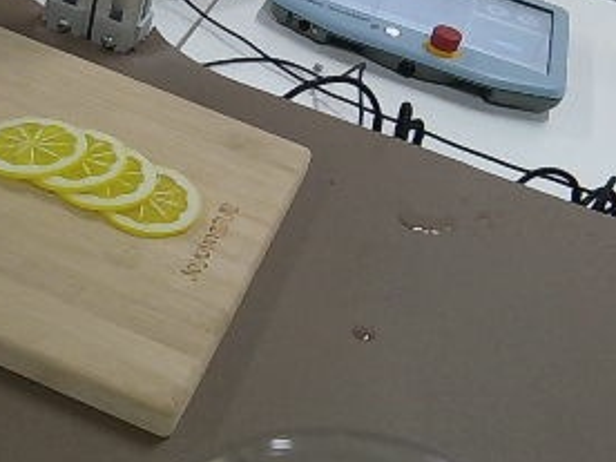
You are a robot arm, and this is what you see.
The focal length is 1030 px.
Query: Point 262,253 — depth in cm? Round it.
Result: 54 centimetres
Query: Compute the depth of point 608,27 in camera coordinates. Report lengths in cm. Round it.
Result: 124 centimetres
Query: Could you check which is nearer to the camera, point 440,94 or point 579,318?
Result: Point 579,318
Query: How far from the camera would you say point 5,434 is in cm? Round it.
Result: 43 centimetres
